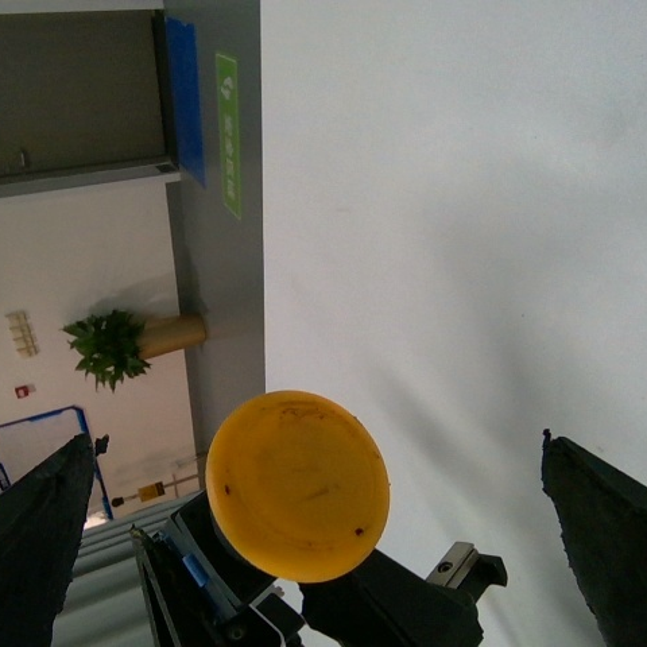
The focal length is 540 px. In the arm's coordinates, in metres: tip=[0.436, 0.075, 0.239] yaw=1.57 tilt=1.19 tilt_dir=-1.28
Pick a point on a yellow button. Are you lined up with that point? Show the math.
Yellow button: pixel (297, 479)
Going straight down, the gripper lands at: (305, 450)
Offset right in the picture: about 0.003 m
Offset up in the picture: about -0.004 m
Picture right, in the arm's axes = (cos(yaw), sin(yaw)) = (cos(1.57), sin(1.57)) = (0.001, 1.000)
Picture up, in the arm's axes = (-sin(yaw), cos(yaw)) = (-1.000, 0.001)
Move = offset right * picture right + offset up * picture up = 0.003 * (0.001, 1.000) + (-0.004) * (-1.000, 0.001) = (0.004, 0.003) m
Goal = tip + move = (0.436, 0.075) + (0.004, 0.003) = (0.440, 0.078) m
Distance to move = sqrt(0.004^2 + 0.003^2) = 0.005 m
Lined up (within 0.02 m)? 0.005 < 0.02, so yes
